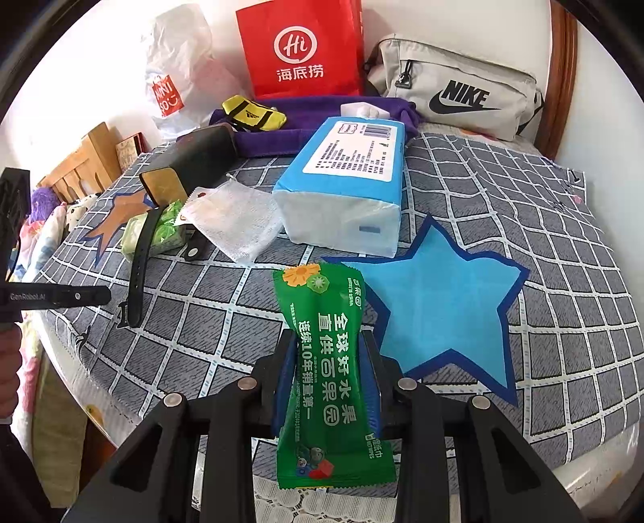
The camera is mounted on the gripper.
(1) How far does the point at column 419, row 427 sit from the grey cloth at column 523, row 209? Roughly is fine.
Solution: 276 millimeters
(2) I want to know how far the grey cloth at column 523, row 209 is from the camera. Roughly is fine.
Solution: 210 millimeters
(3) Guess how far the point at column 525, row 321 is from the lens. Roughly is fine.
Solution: 135 millimeters
